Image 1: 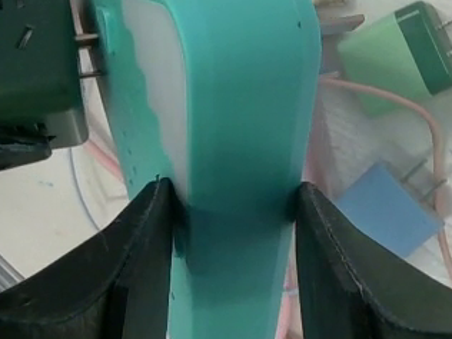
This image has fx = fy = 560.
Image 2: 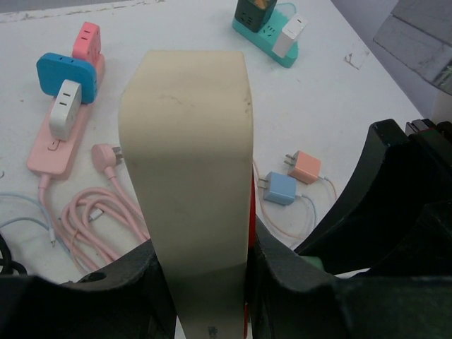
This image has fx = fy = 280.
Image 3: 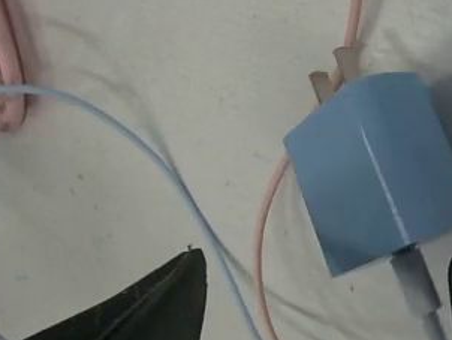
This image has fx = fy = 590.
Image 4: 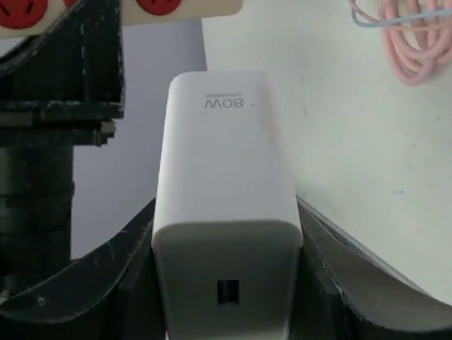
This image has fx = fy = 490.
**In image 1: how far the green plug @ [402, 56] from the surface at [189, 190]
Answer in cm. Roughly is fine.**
15 centimeters

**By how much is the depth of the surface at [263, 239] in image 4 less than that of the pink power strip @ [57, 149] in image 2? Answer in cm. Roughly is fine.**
24 centimeters

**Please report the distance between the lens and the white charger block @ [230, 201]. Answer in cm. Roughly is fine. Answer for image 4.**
10 centimeters

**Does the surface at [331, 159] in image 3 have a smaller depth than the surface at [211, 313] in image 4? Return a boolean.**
false

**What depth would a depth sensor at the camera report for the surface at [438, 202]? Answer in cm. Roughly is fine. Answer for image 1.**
27 centimeters

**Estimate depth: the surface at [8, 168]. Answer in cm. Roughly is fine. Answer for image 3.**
35 centimeters

